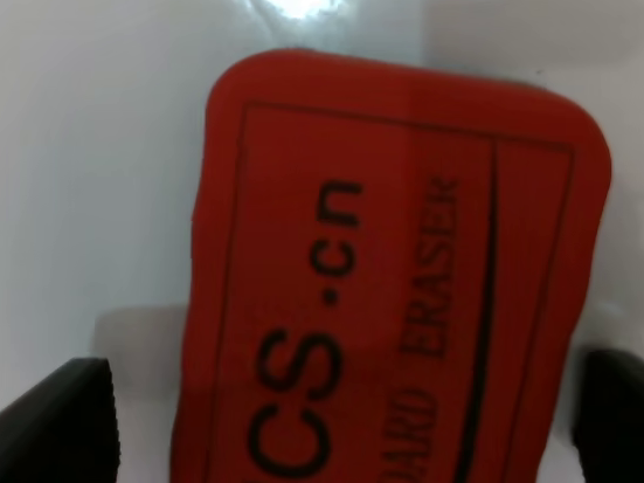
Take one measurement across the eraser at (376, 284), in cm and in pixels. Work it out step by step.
Actual size ≈ 5.5 cm
Edges: (193, 261), (582, 310)
Size in pixels = √((582 − 193)² + (310 − 261)²) = 392 px
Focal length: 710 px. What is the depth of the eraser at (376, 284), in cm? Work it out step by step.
Depth = focal length × actual size ÷ size in pixels = 710 × 5.5 ÷ 392 = 10.0 cm
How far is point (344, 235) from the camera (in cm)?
10.0
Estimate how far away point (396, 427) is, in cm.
10.4
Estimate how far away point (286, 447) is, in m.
0.11
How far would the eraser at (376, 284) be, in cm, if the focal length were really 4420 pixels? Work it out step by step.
Depth = focal length × actual size ÷ size in pixels = 4420 × 5.5 ÷ 392 = 62.0 cm
